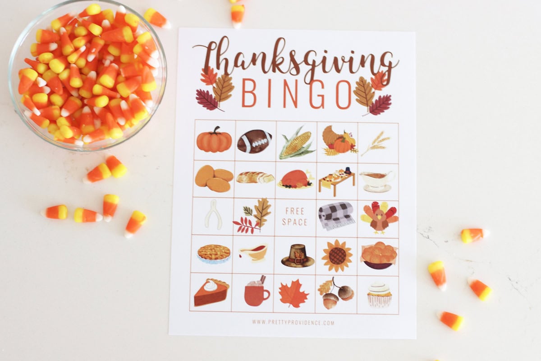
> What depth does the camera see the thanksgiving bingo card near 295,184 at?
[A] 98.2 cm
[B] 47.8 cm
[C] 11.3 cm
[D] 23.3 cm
[B] 47.8 cm
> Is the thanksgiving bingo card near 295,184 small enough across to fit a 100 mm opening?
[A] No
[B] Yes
[A] No
